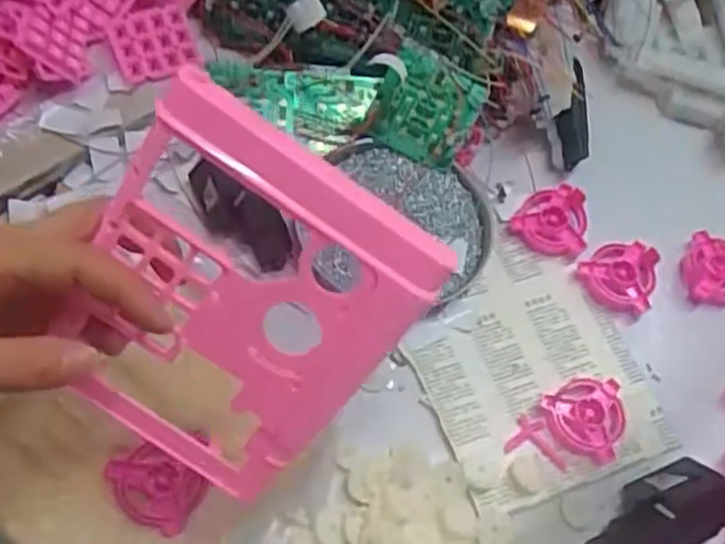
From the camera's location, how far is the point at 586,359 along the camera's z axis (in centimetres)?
52.2

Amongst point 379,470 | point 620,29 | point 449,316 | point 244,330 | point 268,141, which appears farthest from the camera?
point 620,29

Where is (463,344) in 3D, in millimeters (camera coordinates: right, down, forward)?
(68, 49, 519)

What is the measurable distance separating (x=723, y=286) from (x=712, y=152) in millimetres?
134

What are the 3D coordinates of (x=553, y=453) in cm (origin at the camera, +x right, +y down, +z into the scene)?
(12.1, 11.5, 48.7)

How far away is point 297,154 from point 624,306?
0.33 m

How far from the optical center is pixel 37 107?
548 mm

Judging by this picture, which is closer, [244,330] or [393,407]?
[244,330]

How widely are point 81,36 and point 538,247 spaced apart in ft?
1.22

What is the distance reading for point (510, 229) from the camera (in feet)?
1.83

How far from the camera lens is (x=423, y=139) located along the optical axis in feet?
1.82

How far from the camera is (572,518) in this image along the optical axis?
46.7cm

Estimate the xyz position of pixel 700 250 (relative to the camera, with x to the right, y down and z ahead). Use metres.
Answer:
(0.244, -0.015, 0.553)

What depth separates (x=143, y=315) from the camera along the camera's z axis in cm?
30.7

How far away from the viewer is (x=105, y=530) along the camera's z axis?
415 mm

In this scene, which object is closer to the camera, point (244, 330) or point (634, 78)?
point (244, 330)

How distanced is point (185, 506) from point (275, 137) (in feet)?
0.80

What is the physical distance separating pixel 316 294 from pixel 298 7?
339mm

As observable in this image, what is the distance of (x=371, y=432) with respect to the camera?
49.1 centimetres

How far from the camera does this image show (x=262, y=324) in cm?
32.3

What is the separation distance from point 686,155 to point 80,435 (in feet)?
1.63

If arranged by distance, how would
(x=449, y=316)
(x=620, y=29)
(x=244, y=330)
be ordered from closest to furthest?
1. (x=244, y=330)
2. (x=449, y=316)
3. (x=620, y=29)

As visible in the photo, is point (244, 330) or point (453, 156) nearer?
point (244, 330)
